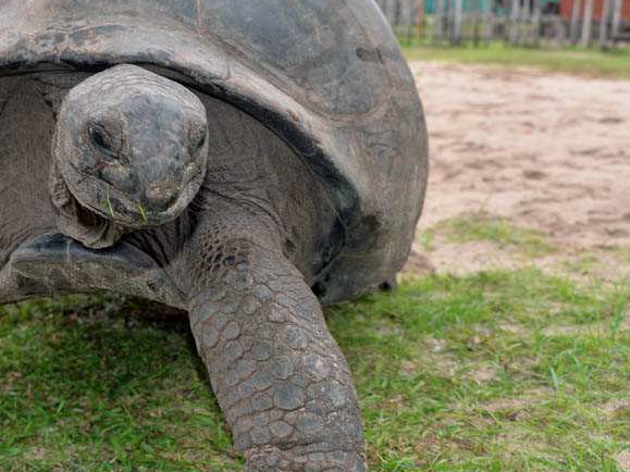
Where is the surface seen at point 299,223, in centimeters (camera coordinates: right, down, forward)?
(-4, -3, 204)

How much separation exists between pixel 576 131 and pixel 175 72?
4.84m

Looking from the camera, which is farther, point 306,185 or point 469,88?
point 469,88

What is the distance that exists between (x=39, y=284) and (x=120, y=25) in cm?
60

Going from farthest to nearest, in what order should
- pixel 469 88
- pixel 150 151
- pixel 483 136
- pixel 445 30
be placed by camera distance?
pixel 445 30 > pixel 469 88 > pixel 483 136 > pixel 150 151

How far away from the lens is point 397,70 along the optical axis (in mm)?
2371

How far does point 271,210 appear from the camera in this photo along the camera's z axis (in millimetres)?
1959

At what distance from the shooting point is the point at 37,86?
1917mm

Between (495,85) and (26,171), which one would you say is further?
(495,85)

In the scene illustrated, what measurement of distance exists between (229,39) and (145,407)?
3.14ft

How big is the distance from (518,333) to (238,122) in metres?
1.20

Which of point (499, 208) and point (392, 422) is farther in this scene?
point (499, 208)

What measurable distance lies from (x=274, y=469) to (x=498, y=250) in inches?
85.0

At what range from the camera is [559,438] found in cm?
200

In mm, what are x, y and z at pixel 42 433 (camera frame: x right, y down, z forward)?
(-658, 478, 2057)

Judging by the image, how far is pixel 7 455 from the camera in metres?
1.96

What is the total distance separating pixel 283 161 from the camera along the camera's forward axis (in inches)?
78.8

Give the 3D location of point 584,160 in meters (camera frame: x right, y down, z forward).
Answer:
(1.56, -0.44, 5.15)

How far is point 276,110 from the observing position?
1.78 meters

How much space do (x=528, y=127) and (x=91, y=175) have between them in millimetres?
5191

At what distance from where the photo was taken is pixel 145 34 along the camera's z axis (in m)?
1.76

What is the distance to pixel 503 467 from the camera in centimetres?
188

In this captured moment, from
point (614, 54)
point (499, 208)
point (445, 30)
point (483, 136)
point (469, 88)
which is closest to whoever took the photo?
point (499, 208)
